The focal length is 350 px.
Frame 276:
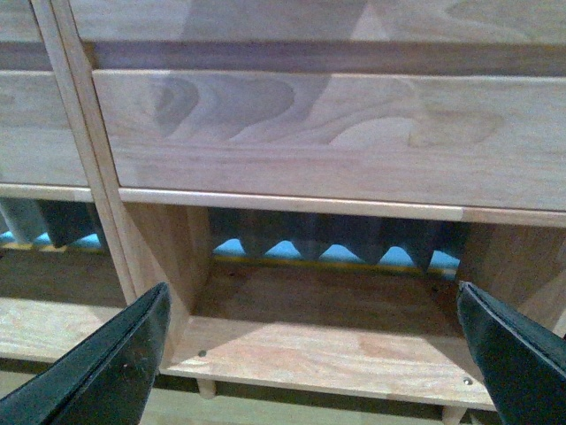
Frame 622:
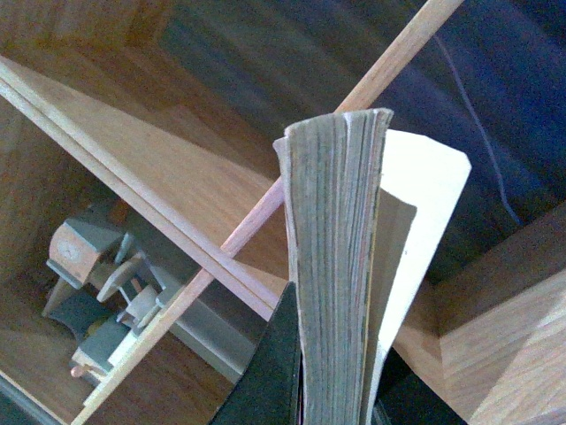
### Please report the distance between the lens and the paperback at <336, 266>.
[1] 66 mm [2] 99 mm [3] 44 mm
[1]

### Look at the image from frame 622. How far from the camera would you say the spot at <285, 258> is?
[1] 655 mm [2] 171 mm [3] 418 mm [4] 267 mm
[3]

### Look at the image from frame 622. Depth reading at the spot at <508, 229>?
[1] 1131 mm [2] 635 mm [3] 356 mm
[2]

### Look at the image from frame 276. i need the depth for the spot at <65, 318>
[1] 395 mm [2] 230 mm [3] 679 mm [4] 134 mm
[3]

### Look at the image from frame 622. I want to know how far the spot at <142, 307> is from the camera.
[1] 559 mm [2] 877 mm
[1]

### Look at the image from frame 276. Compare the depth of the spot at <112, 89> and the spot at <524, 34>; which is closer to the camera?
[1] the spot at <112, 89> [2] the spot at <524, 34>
[2]

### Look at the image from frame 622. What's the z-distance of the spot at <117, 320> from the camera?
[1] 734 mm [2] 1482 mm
[1]

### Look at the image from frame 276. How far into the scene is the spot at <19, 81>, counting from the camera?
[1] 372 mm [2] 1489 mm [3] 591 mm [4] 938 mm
[1]

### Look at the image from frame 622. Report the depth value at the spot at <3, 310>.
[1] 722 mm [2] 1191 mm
[1]

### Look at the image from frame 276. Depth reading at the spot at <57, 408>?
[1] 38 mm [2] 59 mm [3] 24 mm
[2]

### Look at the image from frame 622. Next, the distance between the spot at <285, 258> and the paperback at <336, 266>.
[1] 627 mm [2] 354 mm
[2]

